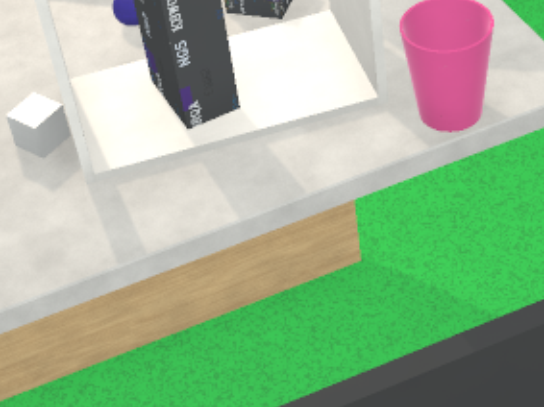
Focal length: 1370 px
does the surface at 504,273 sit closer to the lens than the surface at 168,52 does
no
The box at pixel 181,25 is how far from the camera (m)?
1.29
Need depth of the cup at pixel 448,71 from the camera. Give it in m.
1.27
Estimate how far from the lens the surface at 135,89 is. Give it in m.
1.43
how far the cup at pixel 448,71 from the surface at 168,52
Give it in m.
0.27
